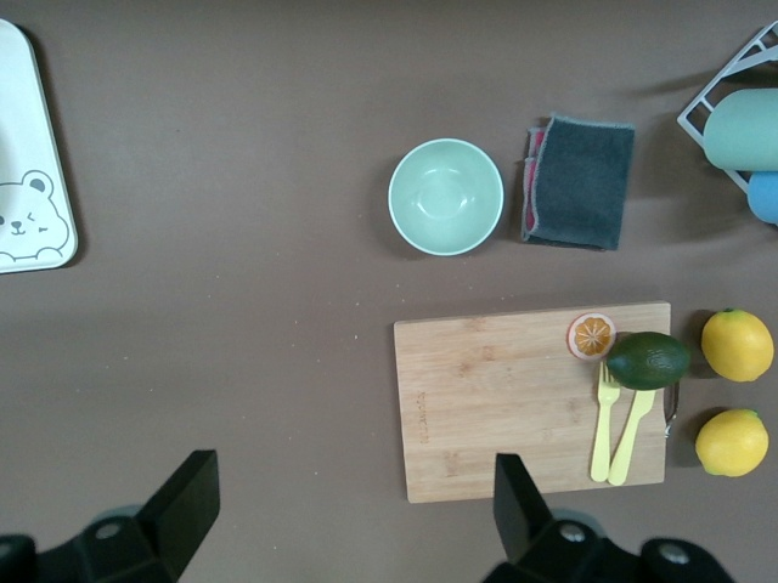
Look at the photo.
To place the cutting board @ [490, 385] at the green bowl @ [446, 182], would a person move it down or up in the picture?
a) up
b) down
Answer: a
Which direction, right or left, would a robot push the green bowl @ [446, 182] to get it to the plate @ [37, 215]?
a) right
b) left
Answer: b
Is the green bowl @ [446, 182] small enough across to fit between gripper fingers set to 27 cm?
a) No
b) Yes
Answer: b
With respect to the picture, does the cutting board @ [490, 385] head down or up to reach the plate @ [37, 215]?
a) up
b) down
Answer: a
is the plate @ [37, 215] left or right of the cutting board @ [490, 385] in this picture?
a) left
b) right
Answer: a
